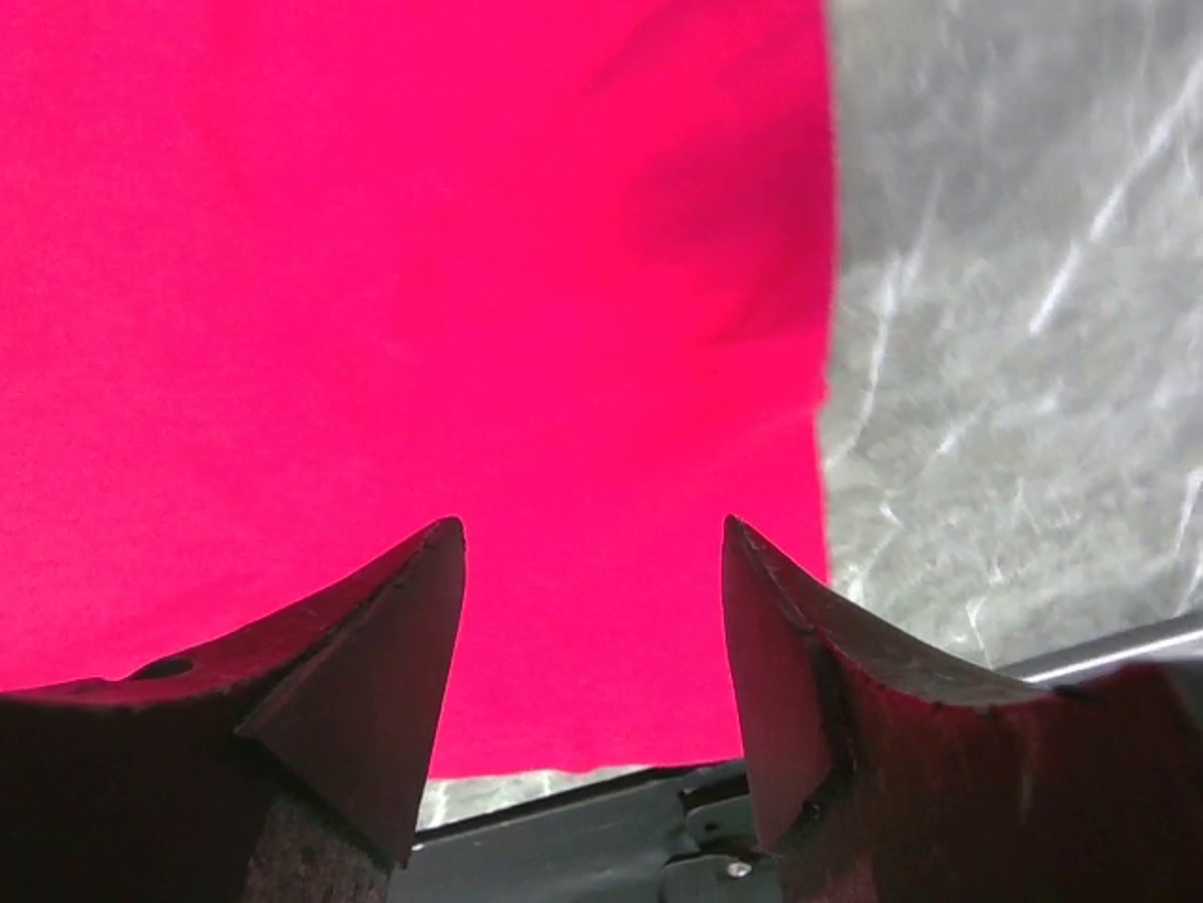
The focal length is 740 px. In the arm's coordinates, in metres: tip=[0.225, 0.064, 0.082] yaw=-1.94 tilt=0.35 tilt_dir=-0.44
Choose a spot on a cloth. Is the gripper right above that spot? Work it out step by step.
Cloth: at (361, 271)
Going straight down, the gripper lands at: (594, 381)
Gap right in the picture ≈ -0.061 m
Gap up in the picture ≈ 0.034 m
Picture right, in the arm's axes = (cos(yaw), sin(yaw)) = (cos(-1.94), sin(-1.94)) = (-0.361, -0.933)
Picture up, in the arm's axes = (-sin(yaw), cos(yaw)) = (0.933, -0.361)
Move = gap right · picture right + gap up · picture up = -0.061 · (-0.361, -0.933) + 0.034 · (0.933, -0.361) = (0.054, 0.045) m
New position = tip + move = (0.225, 0.064) + (0.054, 0.045) = (0.279, 0.109) m
Length of the move = √(0.054² + 0.045²) = 0.070 m
Lined up (within 0.02 m)? 0.070 ≥ 0.02, so no
